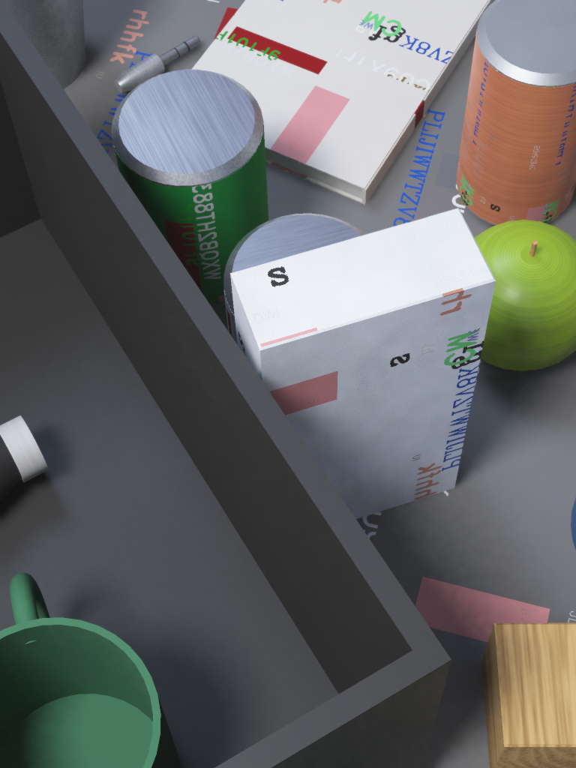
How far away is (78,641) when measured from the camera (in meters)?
0.547

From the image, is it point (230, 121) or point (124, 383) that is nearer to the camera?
point (230, 121)

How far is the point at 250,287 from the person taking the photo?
1.671ft

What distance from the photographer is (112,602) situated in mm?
636

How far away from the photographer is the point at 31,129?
643mm

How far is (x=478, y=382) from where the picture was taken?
697 mm

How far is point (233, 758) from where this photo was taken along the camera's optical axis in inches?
16.97

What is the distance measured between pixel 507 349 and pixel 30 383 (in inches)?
9.70

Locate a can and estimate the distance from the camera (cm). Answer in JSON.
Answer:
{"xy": [195, 166], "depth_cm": 63.2}

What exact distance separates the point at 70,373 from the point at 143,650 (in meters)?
0.158

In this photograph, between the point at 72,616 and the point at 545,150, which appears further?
the point at 545,150

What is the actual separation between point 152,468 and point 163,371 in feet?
0.218

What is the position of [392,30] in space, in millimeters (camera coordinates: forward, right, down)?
(805, 63, -213)

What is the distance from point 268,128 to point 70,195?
0.176m

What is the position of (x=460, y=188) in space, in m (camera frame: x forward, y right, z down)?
(0.748, 0.097, -0.109)

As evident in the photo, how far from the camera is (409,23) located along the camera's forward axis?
80.7 centimetres

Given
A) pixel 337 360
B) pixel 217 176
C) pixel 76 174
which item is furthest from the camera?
pixel 217 176

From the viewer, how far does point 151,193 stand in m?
0.642
